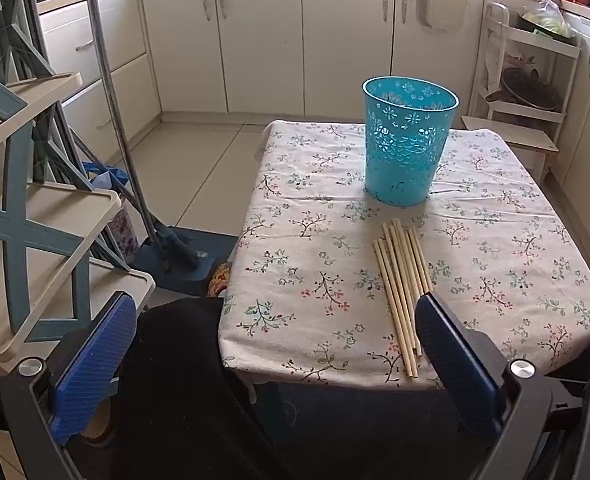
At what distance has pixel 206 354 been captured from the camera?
316 mm

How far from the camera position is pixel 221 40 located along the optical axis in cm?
128.7

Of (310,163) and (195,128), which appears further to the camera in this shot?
(195,128)

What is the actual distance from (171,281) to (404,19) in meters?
1.246

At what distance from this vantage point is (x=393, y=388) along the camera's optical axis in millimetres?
300

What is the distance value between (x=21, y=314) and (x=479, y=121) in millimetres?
1335

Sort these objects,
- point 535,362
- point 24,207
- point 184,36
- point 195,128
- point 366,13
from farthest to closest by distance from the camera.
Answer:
point 195,128, point 184,36, point 366,13, point 535,362, point 24,207

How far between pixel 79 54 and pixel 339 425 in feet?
4.548

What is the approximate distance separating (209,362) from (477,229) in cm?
39.2

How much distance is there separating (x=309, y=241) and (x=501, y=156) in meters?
0.448

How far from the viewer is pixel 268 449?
25.3 centimetres

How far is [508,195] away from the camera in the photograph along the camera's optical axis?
500 mm

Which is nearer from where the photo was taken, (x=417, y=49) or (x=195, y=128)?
(x=417, y=49)

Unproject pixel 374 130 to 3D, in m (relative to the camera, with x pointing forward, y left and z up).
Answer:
(0.432, -0.107, 0.142)

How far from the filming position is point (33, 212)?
0.368 m

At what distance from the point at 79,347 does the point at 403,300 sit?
0.340m

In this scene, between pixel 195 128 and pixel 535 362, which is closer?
pixel 535 362

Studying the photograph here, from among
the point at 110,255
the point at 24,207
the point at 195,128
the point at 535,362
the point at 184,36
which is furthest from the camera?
the point at 195,128

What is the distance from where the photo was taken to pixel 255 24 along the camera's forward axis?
1218 mm

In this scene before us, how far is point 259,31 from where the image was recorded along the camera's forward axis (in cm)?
123.8

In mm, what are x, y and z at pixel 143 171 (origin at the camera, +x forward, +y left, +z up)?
(1334, 638, 277)

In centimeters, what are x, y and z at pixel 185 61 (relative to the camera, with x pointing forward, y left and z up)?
(137.8, 50.2, 81.1)

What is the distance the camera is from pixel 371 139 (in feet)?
1.470
